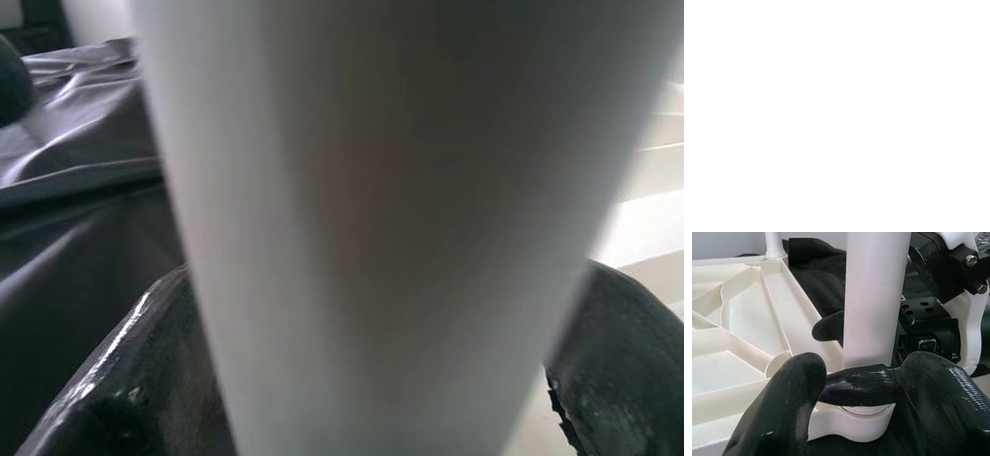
camera range to the leg at (x=872, y=288) ... 0.14 m
point (x=711, y=382) camera depth ... 0.21 m
camera depth of point (x=970, y=341) ... 0.16 m
depth at point (x=743, y=423) ... 0.06 m
the leg at (x=872, y=288) / point (x=743, y=423) distance ... 0.11 m
distance from point (x=778, y=399) to point (x=965, y=284) ... 0.12 m
camera range to point (x=778, y=399) ... 0.06 m
camera-to-point (x=856, y=268) distance ... 0.14 m
